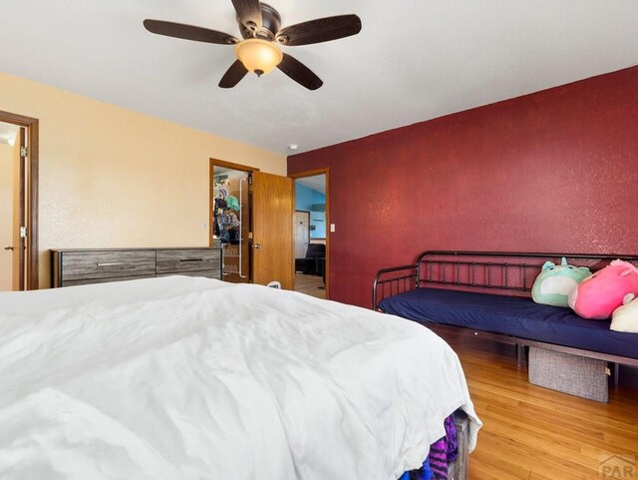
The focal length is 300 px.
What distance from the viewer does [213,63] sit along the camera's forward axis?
89.5 inches

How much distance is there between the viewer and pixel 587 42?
6.61 feet

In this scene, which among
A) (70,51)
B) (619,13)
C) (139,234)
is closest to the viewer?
(619,13)

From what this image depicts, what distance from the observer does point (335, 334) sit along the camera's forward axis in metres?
0.90

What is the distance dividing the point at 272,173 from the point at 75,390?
422 centimetres

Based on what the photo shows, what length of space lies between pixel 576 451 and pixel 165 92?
3676mm

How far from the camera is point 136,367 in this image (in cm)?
64

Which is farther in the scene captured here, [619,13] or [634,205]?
[634,205]

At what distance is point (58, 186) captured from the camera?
264 cm

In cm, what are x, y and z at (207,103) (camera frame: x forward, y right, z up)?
(292, -107, 131)

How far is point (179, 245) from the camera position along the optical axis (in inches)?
135

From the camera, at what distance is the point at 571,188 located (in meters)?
2.56

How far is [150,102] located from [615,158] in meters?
4.02

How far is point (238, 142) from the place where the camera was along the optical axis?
4047 millimetres

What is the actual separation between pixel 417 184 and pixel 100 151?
10.6ft

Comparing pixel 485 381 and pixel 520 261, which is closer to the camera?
pixel 485 381

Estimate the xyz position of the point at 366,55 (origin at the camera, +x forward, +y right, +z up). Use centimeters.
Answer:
(214, 33, 130)

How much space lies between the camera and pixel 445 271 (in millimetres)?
3236

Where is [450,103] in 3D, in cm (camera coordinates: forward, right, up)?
(294, 127, 132)

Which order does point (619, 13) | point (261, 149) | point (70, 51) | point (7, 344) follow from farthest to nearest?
point (261, 149)
point (70, 51)
point (619, 13)
point (7, 344)

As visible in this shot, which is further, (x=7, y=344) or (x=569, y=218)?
(x=569, y=218)

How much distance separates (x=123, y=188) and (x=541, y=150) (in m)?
3.94

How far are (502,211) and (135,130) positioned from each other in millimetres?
3728
